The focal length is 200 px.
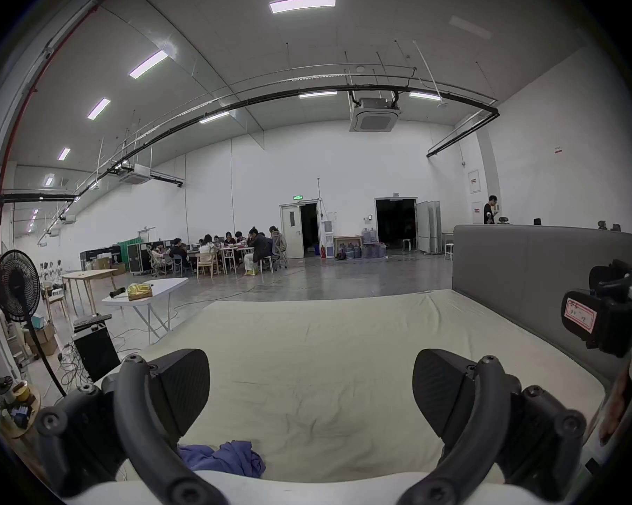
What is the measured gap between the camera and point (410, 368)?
60.5cm

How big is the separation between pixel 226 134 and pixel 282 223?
14.367 ft

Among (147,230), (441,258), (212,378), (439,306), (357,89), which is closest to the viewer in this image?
(212,378)

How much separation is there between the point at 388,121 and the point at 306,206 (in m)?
4.435

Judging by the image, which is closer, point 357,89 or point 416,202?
point 357,89

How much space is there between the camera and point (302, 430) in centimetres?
39.3

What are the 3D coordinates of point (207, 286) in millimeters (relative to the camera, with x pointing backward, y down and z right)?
(-3959, 757, -2404)

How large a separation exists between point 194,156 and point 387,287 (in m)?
9.142

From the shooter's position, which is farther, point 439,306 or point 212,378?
point 439,306

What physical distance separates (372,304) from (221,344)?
3.196ft

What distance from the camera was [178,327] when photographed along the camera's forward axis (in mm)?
1004

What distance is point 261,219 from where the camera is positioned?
7.277 m

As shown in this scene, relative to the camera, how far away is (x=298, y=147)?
6.871m

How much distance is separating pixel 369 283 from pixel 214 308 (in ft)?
9.660

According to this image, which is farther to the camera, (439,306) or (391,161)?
(391,161)

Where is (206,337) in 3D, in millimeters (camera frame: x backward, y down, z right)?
(-911, 464, -597)

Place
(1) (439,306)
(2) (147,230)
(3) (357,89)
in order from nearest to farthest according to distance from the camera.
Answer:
(1) (439,306), (3) (357,89), (2) (147,230)

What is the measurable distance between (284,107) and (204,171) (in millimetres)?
4321

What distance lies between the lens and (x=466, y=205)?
6.531m

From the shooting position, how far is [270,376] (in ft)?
2.092

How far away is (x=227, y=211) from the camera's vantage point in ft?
23.971

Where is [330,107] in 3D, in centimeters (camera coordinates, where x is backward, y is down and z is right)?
(-571.6, -503.5, 53.6)

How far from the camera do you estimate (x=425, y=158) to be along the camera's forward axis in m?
6.543
